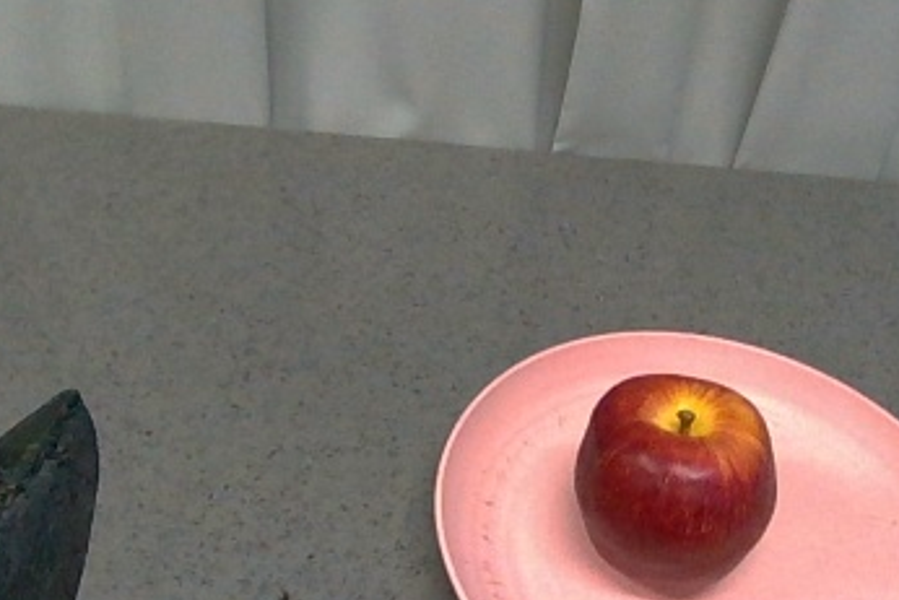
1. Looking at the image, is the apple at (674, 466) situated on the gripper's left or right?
right
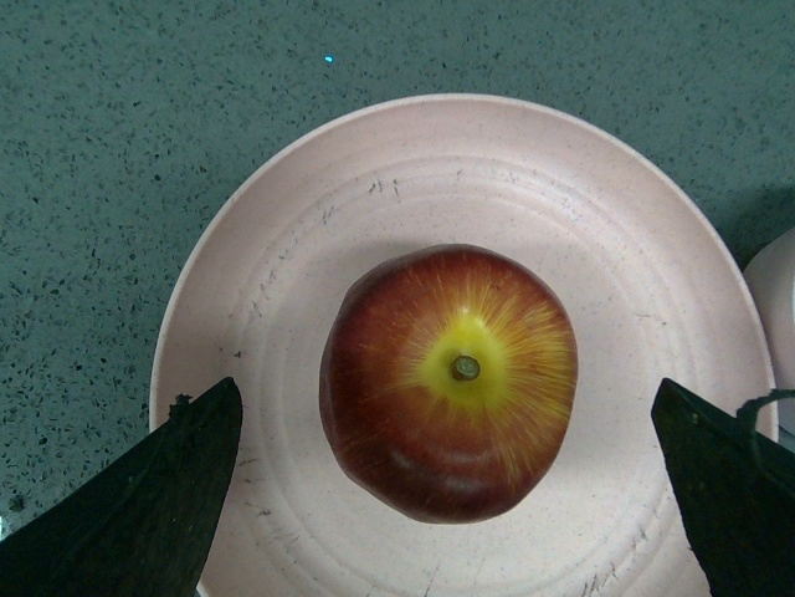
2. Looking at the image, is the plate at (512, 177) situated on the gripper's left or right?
right
